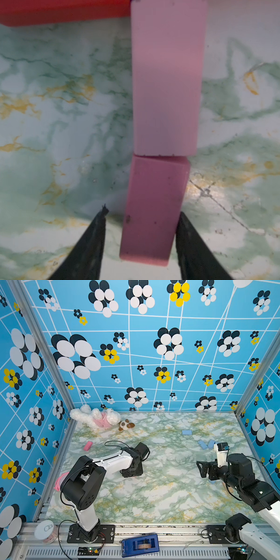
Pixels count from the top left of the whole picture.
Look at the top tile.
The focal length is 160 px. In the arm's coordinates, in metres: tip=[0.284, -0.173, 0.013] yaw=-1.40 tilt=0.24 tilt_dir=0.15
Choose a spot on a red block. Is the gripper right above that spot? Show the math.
Red block: pixel (52, 11)
Going straight down, the gripper lands at: (138, 220)
Gap right in the picture ≈ -0.034 m
Gap up in the picture ≈ 0.101 m
Picture right, in the arm's axes = (cos(yaw), sin(yaw)) = (cos(-1.40), sin(-1.40)) = (0.170, -0.985)
Picture up, in the arm's axes = (-sin(yaw), cos(yaw)) = (0.985, 0.170)
Move = gap right × picture right + gap up × picture up = -0.034 × (0.170, -0.985) + 0.101 × (0.985, 0.170) = (0.094, 0.051) m
Target = tip + move = (0.284, -0.173) + (0.094, 0.051) = (0.378, -0.122) m
Length of the move = √(0.094² + 0.051²) = 0.107 m
Lined up (within 0.02 m)? 0.107 ≥ 0.02, so no
